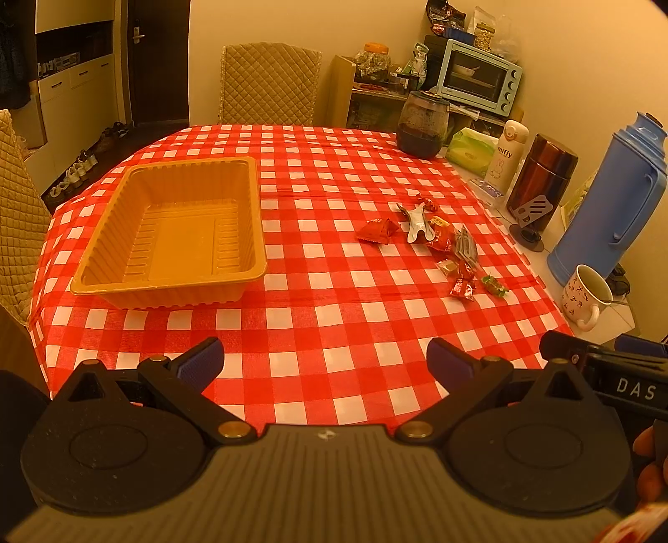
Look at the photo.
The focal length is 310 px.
the camera and the point at (127, 326) more than 45 cm apart? Answer yes or no. No
the camera and the point at (264, 270) more than 40 cm apart? Answer yes or no. No
the camera and the point at (407, 253) more than 80 cm apart? Answer yes or no. No
the camera and the point at (534, 310) more than 58 cm apart? Answer yes or no. No
the camera and the point at (407, 211) more than 30 cm apart? Answer yes or no. Yes
the camera and the point at (388, 27) more than 50 cm apart? Answer yes or no. Yes
Could you estimate how far the point at (330, 33) is from the camera? Roughly is fine. ~121 cm
